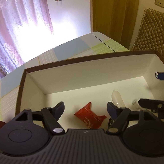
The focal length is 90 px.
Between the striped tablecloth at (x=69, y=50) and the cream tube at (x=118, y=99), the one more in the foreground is the cream tube.
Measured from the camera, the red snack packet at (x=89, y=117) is 20.2 cm away.
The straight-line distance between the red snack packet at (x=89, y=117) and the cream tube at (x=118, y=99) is 9.2 cm.
